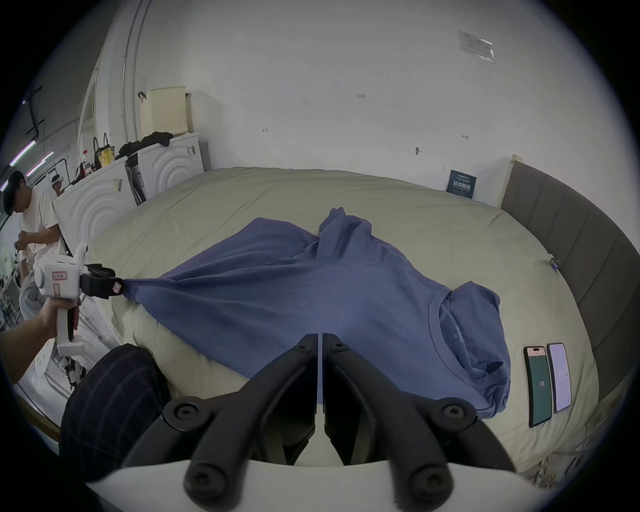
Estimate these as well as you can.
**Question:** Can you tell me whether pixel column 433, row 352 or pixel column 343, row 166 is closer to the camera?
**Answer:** Pixel column 433, row 352.

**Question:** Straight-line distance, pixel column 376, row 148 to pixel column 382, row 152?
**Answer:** Approx. 4.2 cm.

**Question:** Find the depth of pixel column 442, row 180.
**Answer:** Approx. 91.0 cm.

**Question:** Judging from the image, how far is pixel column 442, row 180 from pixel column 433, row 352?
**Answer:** Approx. 106.8 cm.

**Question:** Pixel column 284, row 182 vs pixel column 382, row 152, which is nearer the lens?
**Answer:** Pixel column 284, row 182.

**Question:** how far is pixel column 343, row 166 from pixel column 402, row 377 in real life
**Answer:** Approx. 113.9 cm.

